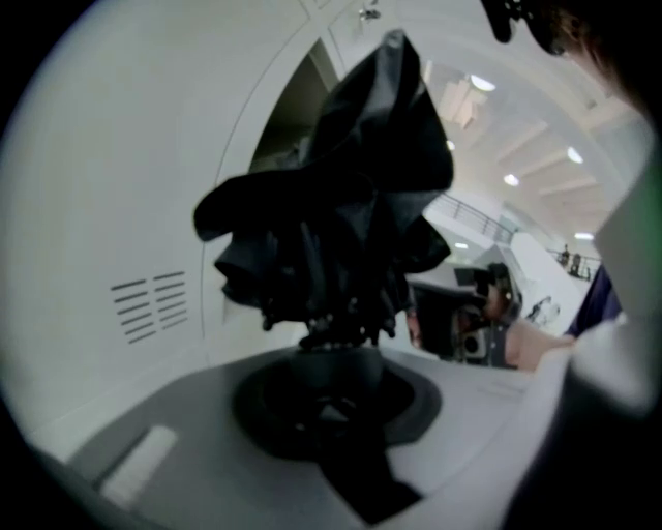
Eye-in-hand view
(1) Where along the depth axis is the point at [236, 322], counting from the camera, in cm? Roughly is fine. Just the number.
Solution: 21
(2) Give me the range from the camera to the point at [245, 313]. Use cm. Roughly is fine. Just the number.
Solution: 23
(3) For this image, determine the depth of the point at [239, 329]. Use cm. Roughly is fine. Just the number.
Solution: 22
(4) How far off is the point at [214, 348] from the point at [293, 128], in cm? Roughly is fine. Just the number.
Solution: 59
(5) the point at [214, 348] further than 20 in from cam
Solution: No.
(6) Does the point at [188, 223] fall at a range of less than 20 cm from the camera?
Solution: Yes.
